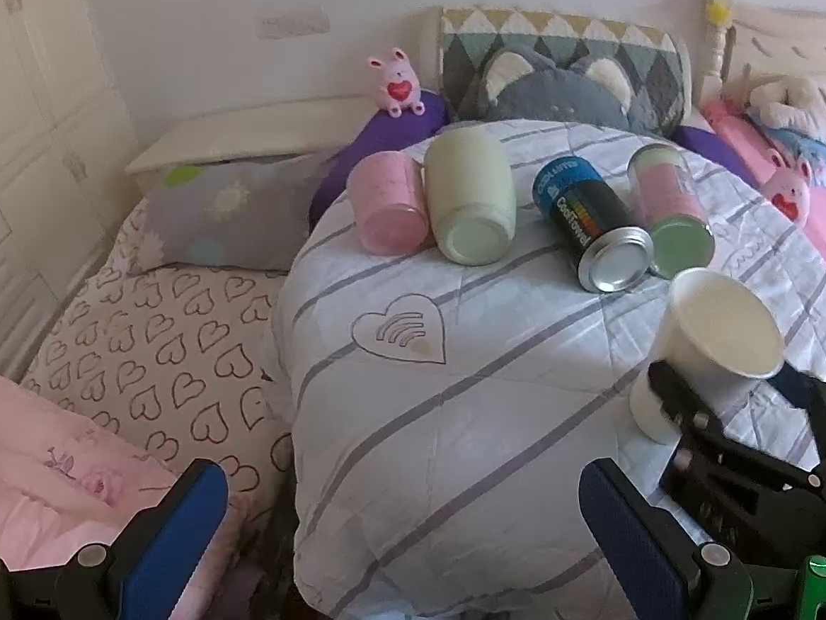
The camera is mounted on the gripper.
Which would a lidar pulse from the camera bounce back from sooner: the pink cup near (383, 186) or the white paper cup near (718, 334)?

The white paper cup.

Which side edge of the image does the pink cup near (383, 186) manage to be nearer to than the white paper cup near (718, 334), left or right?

Left.

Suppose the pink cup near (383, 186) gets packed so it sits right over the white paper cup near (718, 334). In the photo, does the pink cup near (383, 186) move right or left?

Right.

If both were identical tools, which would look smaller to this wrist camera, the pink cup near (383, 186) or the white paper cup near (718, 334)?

The pink cup.

